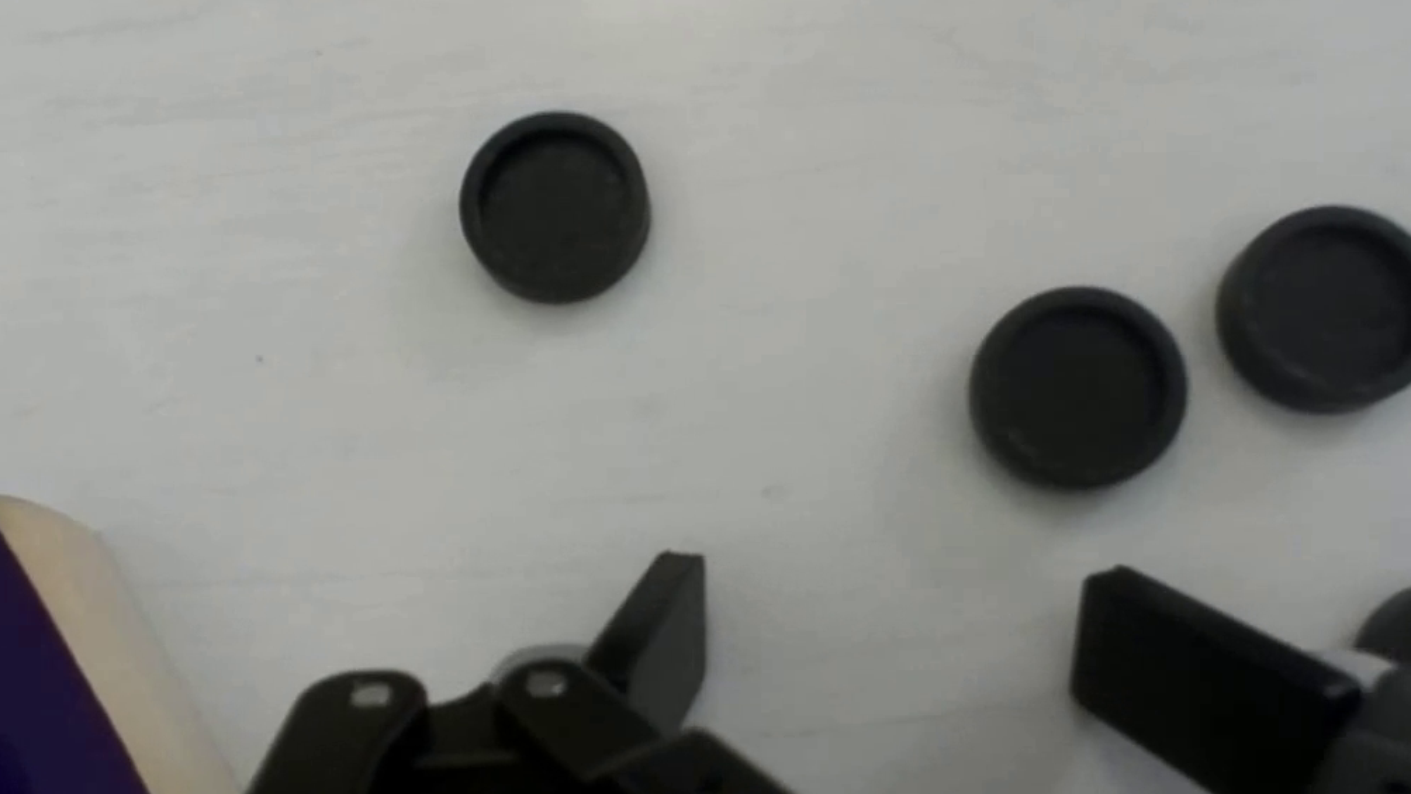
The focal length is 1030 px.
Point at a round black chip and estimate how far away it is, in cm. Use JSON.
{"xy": [553, 183], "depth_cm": 17.2}
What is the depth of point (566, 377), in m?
0.17
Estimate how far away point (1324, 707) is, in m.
0.12
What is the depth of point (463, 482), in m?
0.17
